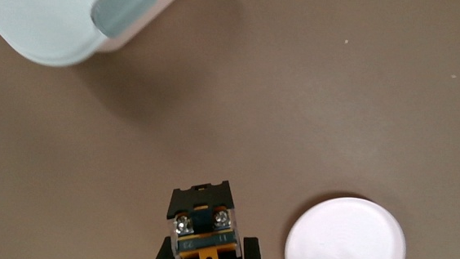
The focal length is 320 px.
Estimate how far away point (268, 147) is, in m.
0.493
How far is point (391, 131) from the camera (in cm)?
48.2
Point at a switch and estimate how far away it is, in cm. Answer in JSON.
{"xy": [204, 228], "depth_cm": 13.1}
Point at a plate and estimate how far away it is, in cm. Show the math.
Pixel: (353, 235)
Edge pixels: (287, 236), (405, 257)
Apparent size = √((405 - 287)² + (257 - 236)²) = 120 px
Real size ≈ 19.2 cm
Distance = focal length × real size / apparent size = 320 × 19.2 / 120 = 51.2 cm
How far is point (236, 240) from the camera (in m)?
0.132
